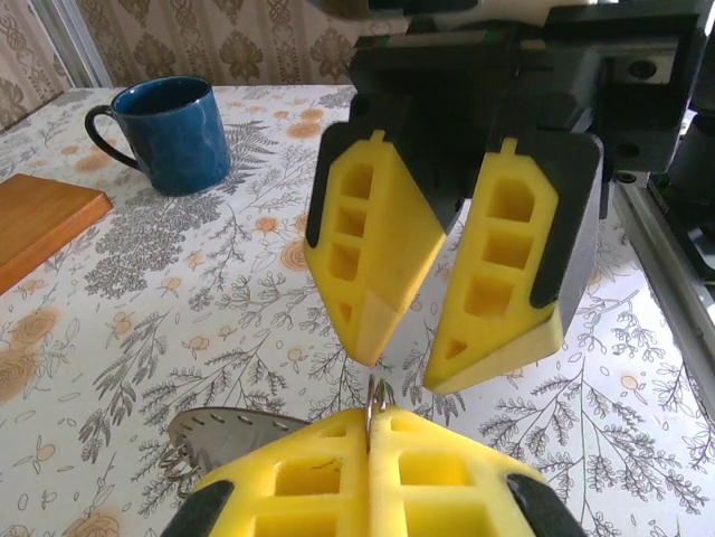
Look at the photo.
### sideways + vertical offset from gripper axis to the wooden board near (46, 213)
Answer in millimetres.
The alignment correction needed for the wooden board near (46, 213) in the gripper frame is 285 mm to the left and 51 mm down.

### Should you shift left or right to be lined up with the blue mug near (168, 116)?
Looks like left.

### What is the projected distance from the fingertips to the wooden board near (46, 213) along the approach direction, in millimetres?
Around 298 mm forward.

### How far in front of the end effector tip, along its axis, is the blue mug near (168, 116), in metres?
Estimated 0.311 m.

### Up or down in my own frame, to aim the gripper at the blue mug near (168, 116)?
In the end effector's frame, the vertical direction toward the blue mug near (168, 116) is up.

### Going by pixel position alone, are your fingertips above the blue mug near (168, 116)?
No.

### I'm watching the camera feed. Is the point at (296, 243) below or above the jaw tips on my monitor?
In the camera image, the point at (296, 243) is above the jaw tips.

